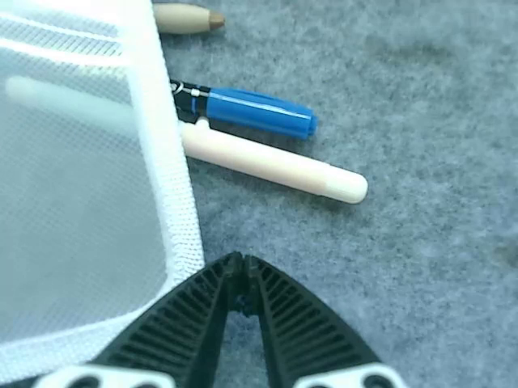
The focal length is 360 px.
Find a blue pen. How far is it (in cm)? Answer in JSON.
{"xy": [252, 109], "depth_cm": 13.2}
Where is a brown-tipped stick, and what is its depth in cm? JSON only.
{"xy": [187, 16], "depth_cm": 14.1}
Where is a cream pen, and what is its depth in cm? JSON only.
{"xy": [275, 166], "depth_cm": 13.1}
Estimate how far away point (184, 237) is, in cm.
12.4
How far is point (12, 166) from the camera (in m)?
0.126
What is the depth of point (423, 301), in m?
0.132
